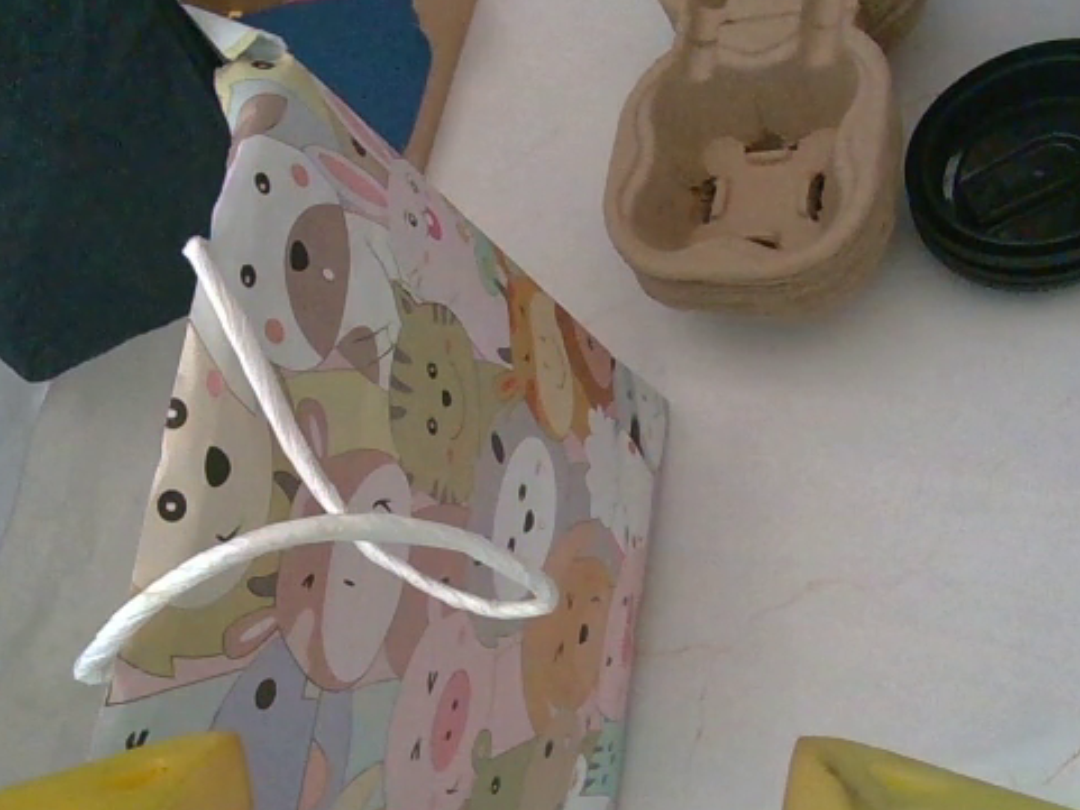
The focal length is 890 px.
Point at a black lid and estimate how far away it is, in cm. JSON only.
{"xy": [1045, 164], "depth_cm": 33.1}
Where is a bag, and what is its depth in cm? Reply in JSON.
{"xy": [436, 748], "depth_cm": 23.3}
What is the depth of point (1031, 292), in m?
0.346
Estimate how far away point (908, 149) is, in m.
0.346
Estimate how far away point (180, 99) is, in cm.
19.2
